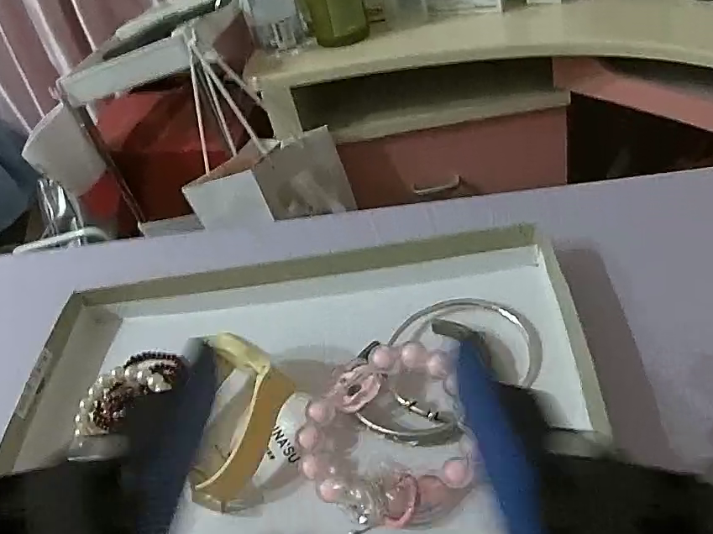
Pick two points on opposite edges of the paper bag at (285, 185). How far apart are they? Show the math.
Real size ≈ 19.9 cm
Edges: (196, 215), (344, 166)
Apparent size = √((344 - 196)² + (215 - 166)²) = 156 px
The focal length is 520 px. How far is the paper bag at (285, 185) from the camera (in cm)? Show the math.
Depth = focal length · real size / apparent size = 520 · 19.9 / 156 = 66.3 cm
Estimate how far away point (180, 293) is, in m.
0.31
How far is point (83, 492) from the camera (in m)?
0.06
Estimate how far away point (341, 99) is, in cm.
68.2
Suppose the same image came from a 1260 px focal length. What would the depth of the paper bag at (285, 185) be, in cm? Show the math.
Depth = focal length · real size / apparent size = 1260 · 19.9 / 156 = 160.7 cm
